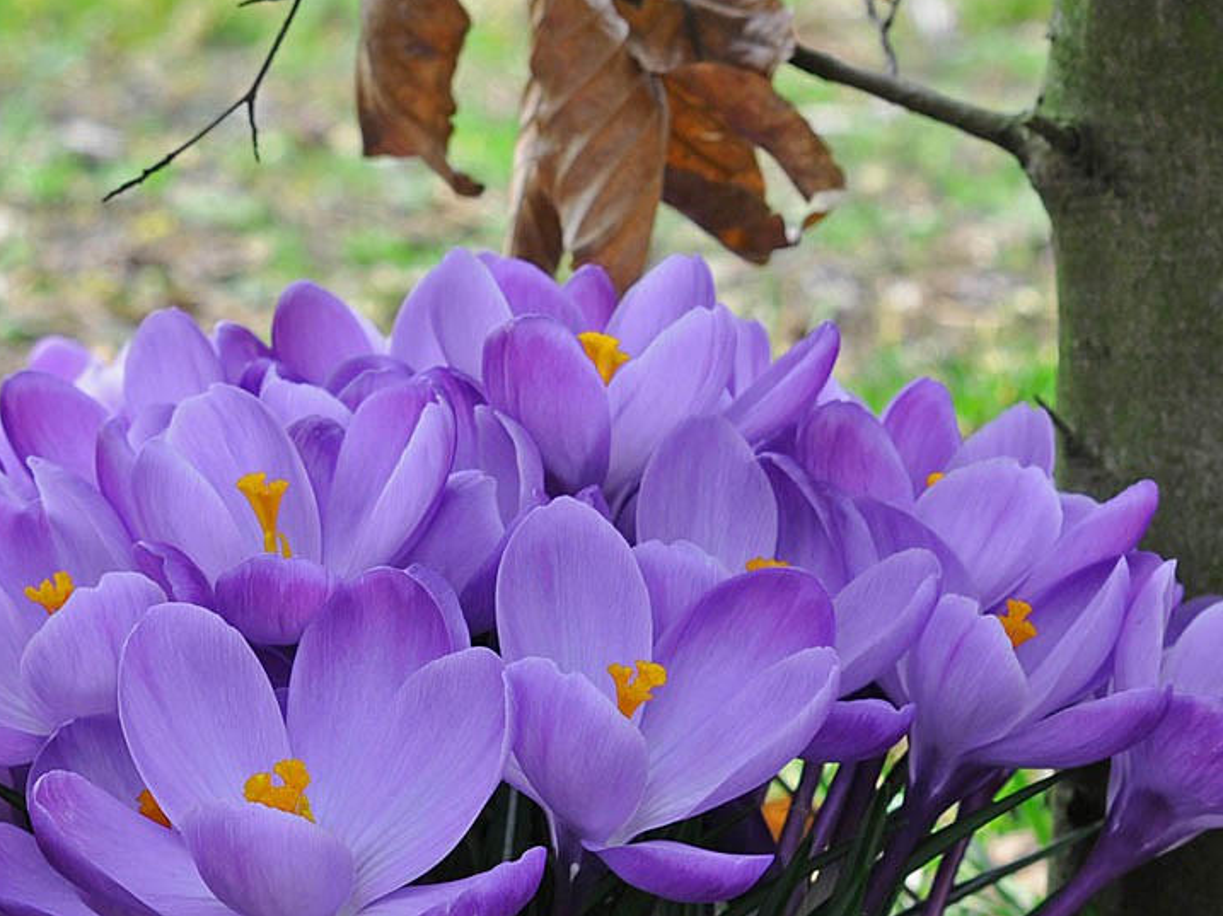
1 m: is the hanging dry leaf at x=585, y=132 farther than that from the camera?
No
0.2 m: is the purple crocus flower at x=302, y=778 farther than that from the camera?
Yes
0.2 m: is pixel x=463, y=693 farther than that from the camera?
Yes
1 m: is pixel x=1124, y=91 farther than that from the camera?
No
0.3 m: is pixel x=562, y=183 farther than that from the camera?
Yes
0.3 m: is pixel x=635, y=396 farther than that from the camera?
Yes
